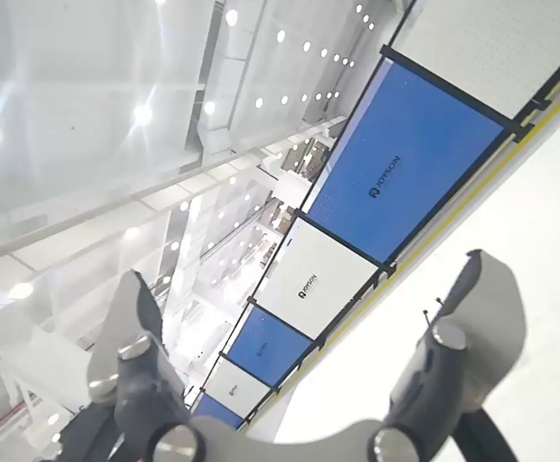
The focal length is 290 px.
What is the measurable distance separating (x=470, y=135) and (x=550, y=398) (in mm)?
1804

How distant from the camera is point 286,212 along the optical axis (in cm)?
612.0

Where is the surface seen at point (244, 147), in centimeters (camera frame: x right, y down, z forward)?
(-67.7, -166.6, 598.6)

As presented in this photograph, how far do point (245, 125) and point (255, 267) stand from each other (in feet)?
9.33

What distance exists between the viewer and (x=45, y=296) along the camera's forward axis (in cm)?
399.9

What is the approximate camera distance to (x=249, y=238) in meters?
6.13

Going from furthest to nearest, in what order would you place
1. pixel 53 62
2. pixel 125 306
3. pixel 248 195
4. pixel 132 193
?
pixel 248 195 → pixel 132 193 → pixel 53 62 → pixel 125 306

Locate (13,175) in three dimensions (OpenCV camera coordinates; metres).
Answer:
(-2.790, -0.566, 3.368)

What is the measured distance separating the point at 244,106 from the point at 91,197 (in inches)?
114.74

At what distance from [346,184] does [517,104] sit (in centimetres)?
101.6

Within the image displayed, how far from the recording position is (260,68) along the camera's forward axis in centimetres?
520.8

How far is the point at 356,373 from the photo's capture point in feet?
1.70

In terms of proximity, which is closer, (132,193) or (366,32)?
(132,193)

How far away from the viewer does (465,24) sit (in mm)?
1304

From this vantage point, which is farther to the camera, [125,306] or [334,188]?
[334,188]

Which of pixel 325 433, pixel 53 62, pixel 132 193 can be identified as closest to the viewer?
pixel 325 433

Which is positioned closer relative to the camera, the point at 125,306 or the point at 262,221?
the point at 125,306

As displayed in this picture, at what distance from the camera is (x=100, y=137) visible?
3883 millimetres

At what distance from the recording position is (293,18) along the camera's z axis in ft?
17.12

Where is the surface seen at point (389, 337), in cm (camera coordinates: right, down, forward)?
(20.1, 19.5, 48.0)

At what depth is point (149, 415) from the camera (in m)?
0.07

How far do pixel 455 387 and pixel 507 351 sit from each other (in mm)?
22

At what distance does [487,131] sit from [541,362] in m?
1.78
